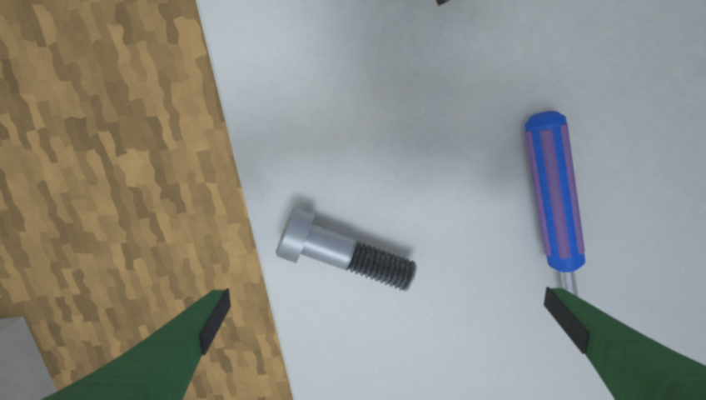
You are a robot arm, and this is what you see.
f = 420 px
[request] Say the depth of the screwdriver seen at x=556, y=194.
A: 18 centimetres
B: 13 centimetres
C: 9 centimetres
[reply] A: 18 centimetres
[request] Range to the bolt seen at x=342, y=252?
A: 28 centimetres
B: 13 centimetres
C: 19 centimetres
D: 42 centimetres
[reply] C: 19 centimetres
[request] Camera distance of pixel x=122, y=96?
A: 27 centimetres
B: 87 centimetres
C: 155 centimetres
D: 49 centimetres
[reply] B: 87 centimetres
